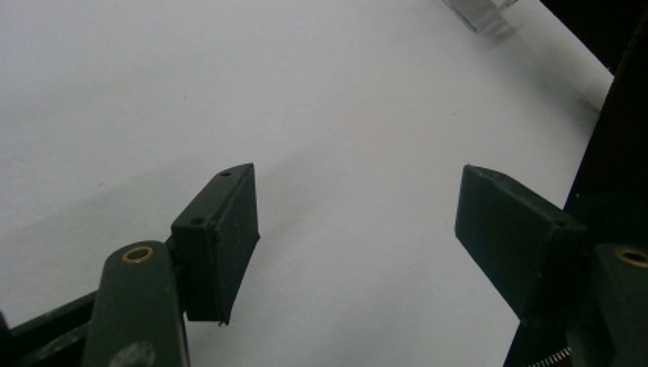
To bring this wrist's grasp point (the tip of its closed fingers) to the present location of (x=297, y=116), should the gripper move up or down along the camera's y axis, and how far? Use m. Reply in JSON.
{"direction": "up", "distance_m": 0.039}

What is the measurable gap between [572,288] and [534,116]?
289 millimetres

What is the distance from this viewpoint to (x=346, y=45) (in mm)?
234

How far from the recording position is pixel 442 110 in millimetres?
250

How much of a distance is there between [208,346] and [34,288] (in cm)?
6.0

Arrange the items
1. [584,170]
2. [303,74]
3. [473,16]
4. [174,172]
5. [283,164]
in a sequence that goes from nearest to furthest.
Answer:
[174,172]
[283,164]
[303,74]
[584,170]
[473,16]

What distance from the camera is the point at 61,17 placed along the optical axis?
6.01 inches

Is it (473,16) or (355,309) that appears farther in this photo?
(473,16)

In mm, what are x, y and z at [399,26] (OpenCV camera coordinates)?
(63, -131, 276)

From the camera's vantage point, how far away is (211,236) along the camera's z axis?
69mm

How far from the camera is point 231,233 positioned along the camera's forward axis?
3.15 inches

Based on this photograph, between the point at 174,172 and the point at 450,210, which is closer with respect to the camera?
the point at 174,172

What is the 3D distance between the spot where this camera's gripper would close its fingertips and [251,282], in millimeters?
62

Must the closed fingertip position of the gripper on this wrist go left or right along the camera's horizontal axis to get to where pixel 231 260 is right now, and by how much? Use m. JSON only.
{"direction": "left", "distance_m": 0.032}

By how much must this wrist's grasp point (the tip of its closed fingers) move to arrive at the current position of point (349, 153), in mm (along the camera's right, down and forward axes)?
(5, -19, 80)

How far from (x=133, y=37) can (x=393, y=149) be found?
0.154 meters

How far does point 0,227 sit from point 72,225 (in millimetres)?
19

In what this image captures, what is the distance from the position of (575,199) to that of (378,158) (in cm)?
21.1

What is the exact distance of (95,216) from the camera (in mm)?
124

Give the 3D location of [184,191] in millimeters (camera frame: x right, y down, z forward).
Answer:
(-60, 3, 142)

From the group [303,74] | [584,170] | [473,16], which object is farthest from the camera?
[473,16]

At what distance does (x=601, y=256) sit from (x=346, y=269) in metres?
0.107

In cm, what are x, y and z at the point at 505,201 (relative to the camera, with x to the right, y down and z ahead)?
(4.7, 0.4, 8.5)

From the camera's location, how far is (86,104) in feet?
0.460

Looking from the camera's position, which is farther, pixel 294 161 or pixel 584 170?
pixel 584 170

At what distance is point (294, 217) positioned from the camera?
6.27 inches

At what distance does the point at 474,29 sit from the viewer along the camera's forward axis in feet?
1.094
